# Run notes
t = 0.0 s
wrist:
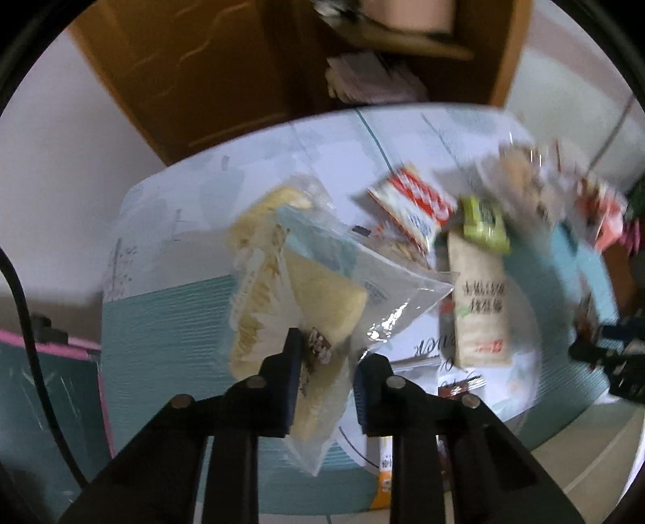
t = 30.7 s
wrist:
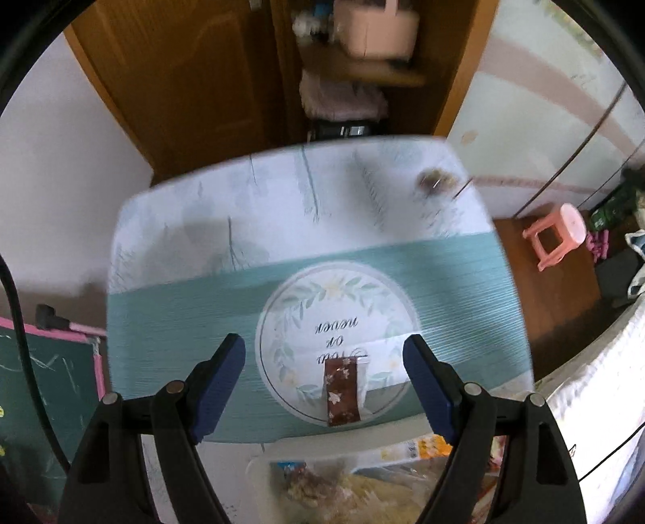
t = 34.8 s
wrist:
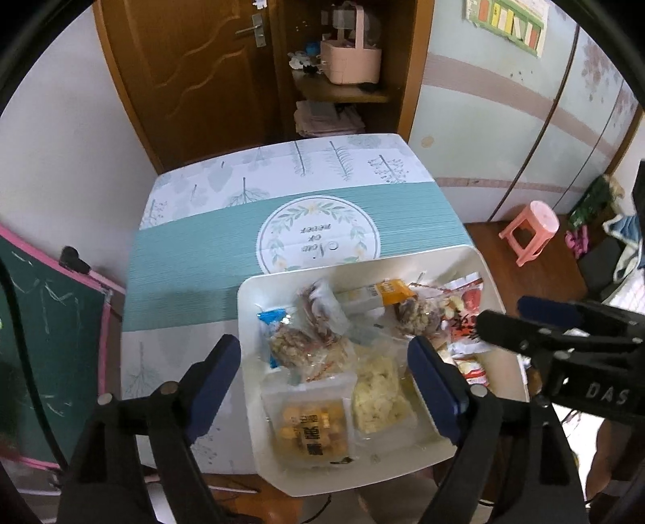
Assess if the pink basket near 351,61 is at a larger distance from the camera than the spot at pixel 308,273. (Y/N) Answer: Y
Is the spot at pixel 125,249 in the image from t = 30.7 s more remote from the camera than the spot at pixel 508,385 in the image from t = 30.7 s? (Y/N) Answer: Y
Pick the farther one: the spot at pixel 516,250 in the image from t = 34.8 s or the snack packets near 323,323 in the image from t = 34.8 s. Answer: The spot at pixel 516,250 in the image from t = 34.8 s is further.
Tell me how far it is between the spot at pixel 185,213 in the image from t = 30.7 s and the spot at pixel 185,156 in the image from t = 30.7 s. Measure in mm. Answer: Estimated: 1129 mm.
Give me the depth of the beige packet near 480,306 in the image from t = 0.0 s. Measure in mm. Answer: 158 mm or so.
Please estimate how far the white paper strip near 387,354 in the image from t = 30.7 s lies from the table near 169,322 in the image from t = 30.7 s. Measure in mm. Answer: About 294 mm.
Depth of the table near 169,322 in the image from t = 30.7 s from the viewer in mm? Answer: 298 mm from the camera.
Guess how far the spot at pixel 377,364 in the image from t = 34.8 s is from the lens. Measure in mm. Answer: 271 mm.
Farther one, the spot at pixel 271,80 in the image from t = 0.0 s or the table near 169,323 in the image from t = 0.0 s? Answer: It would be the spot at pixel 271,80 in the image from t = 0.0 s.
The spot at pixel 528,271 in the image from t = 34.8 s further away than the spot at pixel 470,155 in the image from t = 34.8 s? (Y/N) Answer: Y
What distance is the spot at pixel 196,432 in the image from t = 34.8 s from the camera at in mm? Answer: The camera is 69 mm from the spot at pixel 196,432 in the image from t = 34.8 s.
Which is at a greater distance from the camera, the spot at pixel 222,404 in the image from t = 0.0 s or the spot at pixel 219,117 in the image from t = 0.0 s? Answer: The spot at pixel 219,117 in the image from t = 0.0 s, it's more distant.
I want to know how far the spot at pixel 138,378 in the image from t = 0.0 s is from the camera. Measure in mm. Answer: 186 mm.
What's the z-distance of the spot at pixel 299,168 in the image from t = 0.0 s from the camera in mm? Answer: I'd estimate 242 mm.
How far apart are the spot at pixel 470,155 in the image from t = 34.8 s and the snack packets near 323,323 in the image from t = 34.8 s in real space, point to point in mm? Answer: They're about 1004 mm apart.
